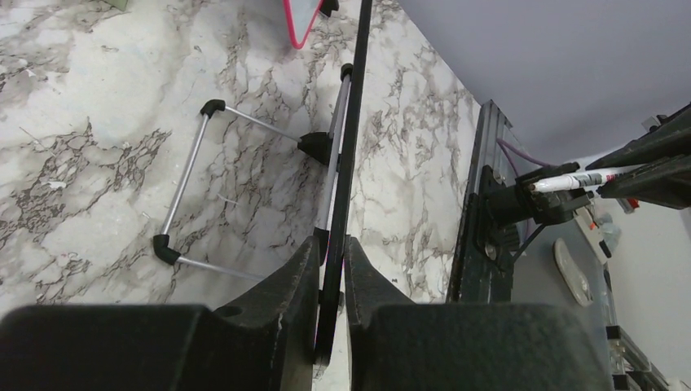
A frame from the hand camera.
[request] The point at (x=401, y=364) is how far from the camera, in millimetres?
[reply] Around 33 millimetres.
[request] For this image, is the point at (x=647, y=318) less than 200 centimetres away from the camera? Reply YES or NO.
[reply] YES.
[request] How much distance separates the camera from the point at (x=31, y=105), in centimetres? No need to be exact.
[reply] Around 24 centimetres.
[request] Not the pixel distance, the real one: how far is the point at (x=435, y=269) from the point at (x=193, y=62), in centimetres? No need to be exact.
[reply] Around 38 centimetres.
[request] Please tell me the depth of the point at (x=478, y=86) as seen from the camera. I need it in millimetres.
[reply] Around 792 millimetres.
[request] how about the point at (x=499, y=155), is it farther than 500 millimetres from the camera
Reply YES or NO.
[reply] YES.
